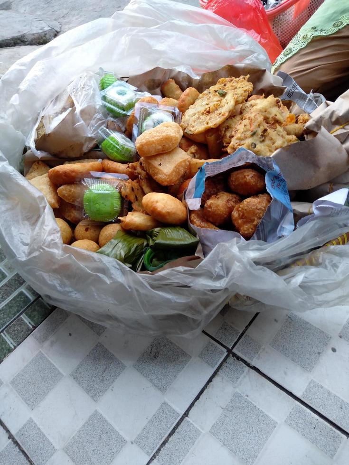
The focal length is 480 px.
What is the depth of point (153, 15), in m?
0.823
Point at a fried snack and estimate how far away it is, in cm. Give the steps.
Position in the image: (215, 105)
Endpoints: (183, 129), (249, 76)
Apparent size = √((249 − 183)² + (129 − 76)²) = 85 px
Real size ≈ 12.0 cm
Depth = focal length × real size / apparent size = 480 × 12.0 / 85 = 67.8 cm
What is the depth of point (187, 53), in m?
0.803
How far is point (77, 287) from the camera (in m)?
0.584
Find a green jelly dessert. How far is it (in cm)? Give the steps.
Position in the image: (102, 202)
Endpoints: (93, 184), (111, 220)
Apparent size = √((111 − 93)² + (220 − 184)²) = 40 px
Real size ≈ 5.4 cm
Depth = focal length × real size / apparent size = 480 × 5.4 / 40 = 64.8 cm
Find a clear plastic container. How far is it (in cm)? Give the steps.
Position in the image: (152, 116)
Endpoints: (134, 122), (178, 109)
Apparent size = √((178 − 134)² + (122 − 109)²) = 46 px
Real size ≈ 6.8 cm
Depth = focal length × real size / apparent size = 480 × 6.8 / 46 = 71.0 cm
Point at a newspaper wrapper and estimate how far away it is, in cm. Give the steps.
Position in the image: (273, 214)
Endpoints: (186, 191), (291, 207)
Apparent size = √((291 − 186)² + (207 − 191)²) = 106 px
Real size ≈ 12.8 cm
Depth = focal length × real size / apparent size = 480 × 12.8 / 106 = 58.0 cm
